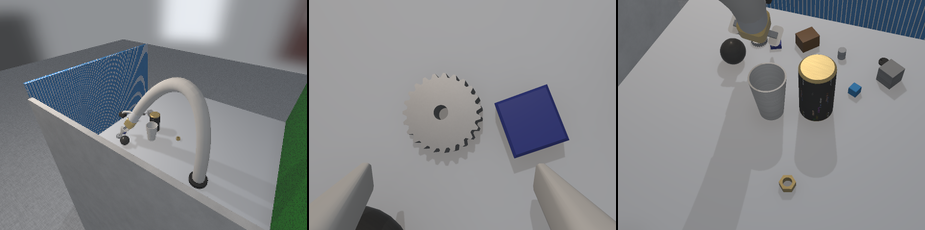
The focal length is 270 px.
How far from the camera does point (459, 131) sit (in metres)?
0.13

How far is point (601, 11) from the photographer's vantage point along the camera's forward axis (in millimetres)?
134

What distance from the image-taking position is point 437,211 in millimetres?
136

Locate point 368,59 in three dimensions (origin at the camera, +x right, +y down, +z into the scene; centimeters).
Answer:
(-5.3, -3.1, 15.2)

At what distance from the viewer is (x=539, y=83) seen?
13.5 centimetres

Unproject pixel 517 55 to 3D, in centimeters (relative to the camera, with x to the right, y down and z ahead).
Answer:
(2.8, -3.0, 13.8)

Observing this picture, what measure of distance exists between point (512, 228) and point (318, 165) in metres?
0.11

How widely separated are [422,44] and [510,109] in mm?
61

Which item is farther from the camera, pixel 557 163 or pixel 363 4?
pixel 363 4

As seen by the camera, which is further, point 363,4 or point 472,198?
point 363,4

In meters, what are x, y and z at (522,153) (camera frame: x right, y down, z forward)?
(0.026, 0.017, 0.119)

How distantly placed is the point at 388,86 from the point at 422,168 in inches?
1.90

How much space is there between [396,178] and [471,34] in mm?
86

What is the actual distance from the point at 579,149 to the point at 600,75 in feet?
0.12

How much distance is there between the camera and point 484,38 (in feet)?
0.47

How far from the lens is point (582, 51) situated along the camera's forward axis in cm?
13.3

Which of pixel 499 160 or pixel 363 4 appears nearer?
pixel 499 160

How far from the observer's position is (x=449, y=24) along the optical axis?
146mm

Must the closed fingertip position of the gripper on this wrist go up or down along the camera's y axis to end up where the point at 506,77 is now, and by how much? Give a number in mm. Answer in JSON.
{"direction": "up", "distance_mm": 43}

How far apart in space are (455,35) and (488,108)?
0.142 feet

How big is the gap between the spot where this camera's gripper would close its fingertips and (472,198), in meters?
0.04

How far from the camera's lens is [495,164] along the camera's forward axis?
5.29 inches

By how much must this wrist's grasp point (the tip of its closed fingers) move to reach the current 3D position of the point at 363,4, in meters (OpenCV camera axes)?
(-0.054, -0.087, 0.052)

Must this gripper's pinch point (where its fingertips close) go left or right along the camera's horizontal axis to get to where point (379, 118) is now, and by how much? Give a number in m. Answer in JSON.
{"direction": "left", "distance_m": 0.042}

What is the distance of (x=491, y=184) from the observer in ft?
0.44
